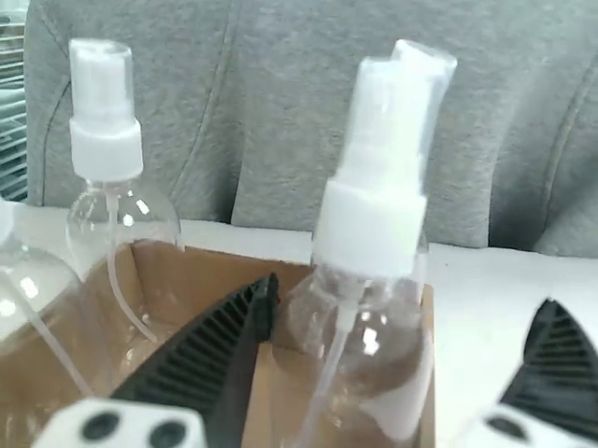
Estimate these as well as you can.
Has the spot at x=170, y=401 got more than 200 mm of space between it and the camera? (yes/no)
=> no
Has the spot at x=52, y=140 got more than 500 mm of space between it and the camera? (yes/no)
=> no
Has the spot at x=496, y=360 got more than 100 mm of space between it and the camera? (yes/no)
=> yes
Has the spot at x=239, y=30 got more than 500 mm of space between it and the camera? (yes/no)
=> no
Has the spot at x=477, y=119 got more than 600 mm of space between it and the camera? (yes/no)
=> no
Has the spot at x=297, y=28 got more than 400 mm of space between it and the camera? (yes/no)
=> no
